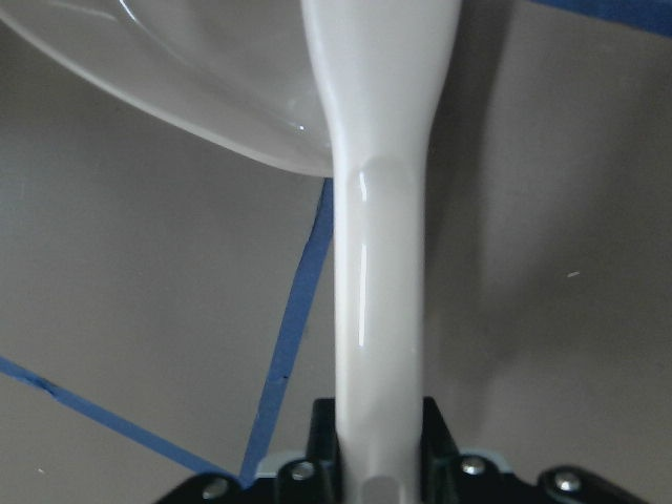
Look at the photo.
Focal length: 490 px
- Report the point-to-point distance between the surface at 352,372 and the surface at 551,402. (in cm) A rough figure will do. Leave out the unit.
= 11
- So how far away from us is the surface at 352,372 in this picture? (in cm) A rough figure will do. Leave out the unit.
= 12
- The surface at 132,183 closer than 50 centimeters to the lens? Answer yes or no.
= Yes.
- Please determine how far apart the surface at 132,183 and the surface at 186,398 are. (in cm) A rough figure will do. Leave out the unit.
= 11
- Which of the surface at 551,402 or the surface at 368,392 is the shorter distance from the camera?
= surface at 368,392
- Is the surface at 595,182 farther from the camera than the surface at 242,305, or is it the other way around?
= surface at 242,305
